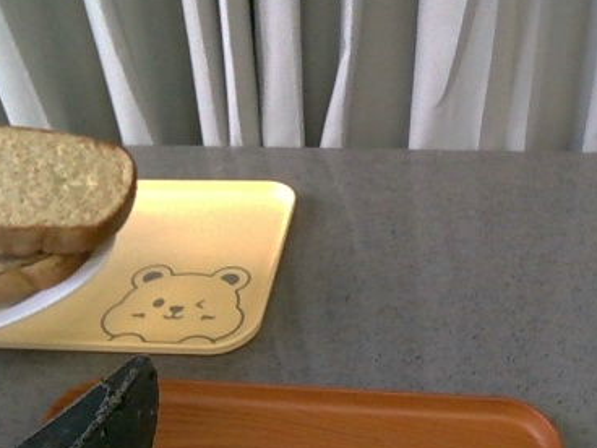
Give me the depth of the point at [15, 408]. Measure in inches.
The camera is 17 inches from the point at [15, 408].
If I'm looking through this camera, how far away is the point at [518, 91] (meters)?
Estimated at 0.62 meters.
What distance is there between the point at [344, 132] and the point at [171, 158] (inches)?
My estimate is 7 inches.
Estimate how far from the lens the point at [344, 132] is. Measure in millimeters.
The depth is 688 millimeters.
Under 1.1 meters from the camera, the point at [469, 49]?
yes
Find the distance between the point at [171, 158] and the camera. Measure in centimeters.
71 centimeters.
